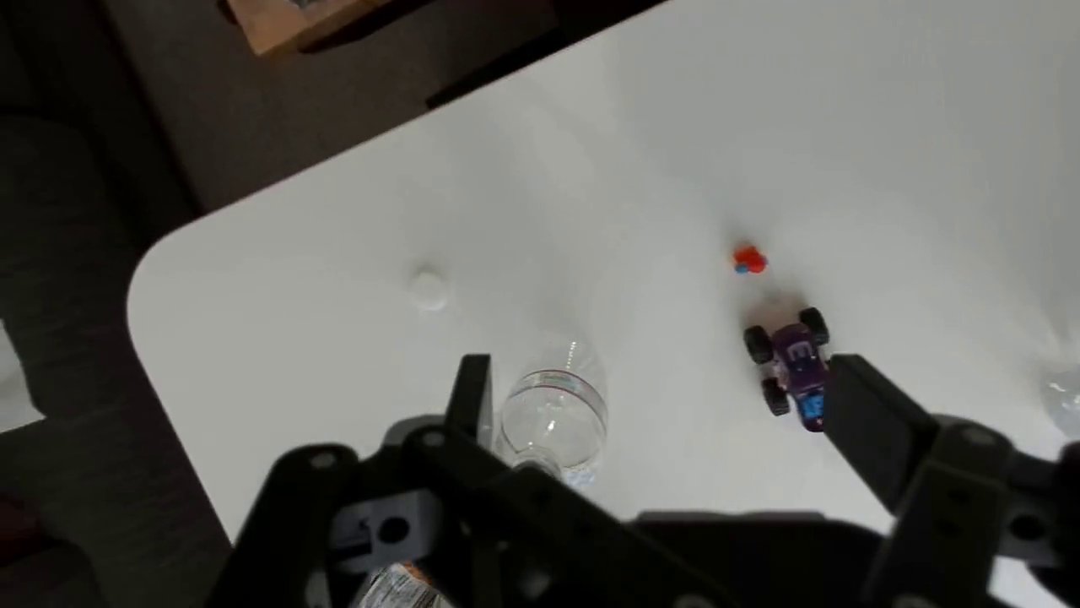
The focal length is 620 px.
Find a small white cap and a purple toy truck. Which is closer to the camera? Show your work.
Small white cap: pixel (429, 290), depth ≈ 47.3 cm
Purple toy truck: pixel (797, 363), depth ≈ 41.0 cm
Comparison: 41.0 < 47.3
Closer: purple toy truck
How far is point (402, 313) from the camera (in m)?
0.479
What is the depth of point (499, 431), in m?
0.334
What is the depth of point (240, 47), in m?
1.193
